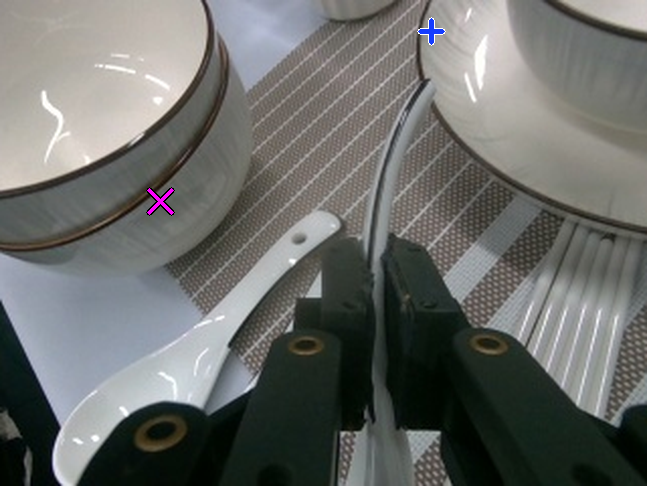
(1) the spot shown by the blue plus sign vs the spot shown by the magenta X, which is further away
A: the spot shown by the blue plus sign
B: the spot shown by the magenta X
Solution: A: the spot shown by the blue plus sign
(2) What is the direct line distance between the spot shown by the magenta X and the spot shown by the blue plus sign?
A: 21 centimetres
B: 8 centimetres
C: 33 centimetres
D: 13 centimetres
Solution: D: 13 centimetres
